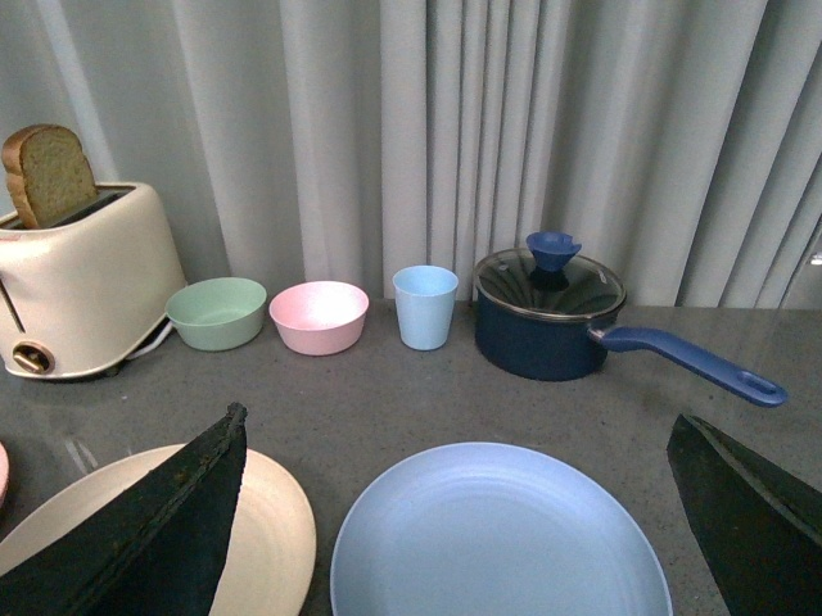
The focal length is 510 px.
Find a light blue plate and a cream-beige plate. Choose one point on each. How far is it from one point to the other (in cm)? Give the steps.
Light blue plate: pixel (501, 540), depth: about 38.5 cm
Cream-beige plate: pixel (263, 540), depth: about 37.6 cm
Gap across the image: about 17.7 cm
Depth gap = 38.5 - 37.6 = 0.9 cm
Distance = sqrt(gap across the image^2 + depth gap^2) = sqrt(17.7^2 + 0.9^2) = 17.7 cm
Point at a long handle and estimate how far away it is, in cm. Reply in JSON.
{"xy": [694, 366], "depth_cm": 44.3}
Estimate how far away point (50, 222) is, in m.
0.537
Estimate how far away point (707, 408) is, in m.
0.526
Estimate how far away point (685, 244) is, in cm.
65.3
